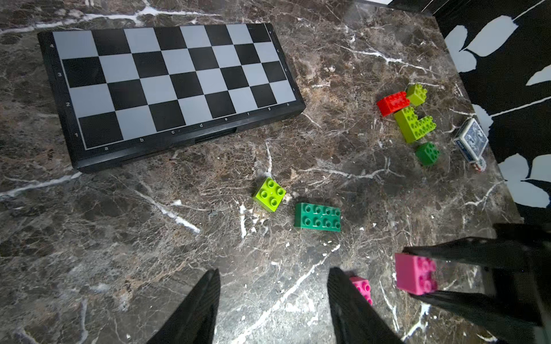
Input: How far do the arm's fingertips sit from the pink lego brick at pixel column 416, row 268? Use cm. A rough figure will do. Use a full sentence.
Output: The pink lego brick at pixel column 416, row 268 is located 17 cm from the end effector's fingertips.
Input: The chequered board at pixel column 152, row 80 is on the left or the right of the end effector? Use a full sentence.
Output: Aligning the TCP with the chequered board at pixel column 152, row 80 requires a shift to the left.
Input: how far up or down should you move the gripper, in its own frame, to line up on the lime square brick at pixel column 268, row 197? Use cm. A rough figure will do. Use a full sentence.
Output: The up/down move of the end effector in its own frame that lines it up with the lime square brick at pixel column 268, row 197 is 6 cm down.
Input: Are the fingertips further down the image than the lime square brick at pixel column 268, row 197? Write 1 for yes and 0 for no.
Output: 1.
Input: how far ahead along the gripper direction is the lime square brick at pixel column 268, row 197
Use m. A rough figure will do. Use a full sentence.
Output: Along the gripper's pointing direction, the lime square brick at pixel column 268, row 197 lies ahead of the fingertips by 0.14 m.
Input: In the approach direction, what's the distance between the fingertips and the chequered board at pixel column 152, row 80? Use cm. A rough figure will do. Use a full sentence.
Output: Only counting the approach direction, the chequered board at pixel column 152, row 80 is forward of the fingertip plane by 18 cm.
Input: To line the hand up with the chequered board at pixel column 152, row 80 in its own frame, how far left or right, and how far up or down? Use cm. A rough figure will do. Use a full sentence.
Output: The in-plane displacement from the gripper axis to the chequered board at pixel column 152, row 80 amounts to 14 cm left and 7 cm up.
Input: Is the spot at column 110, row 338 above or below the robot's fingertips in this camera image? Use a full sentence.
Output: In the camera image, the spot at column 110, row 338 is below the robot's fingertips.
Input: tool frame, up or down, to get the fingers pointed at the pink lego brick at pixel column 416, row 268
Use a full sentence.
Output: For pointing at the pink lego brick at pixel column 416, row 268, the required vertical shift in gripper coordinates is down.
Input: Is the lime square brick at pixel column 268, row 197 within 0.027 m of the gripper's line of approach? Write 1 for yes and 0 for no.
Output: 0
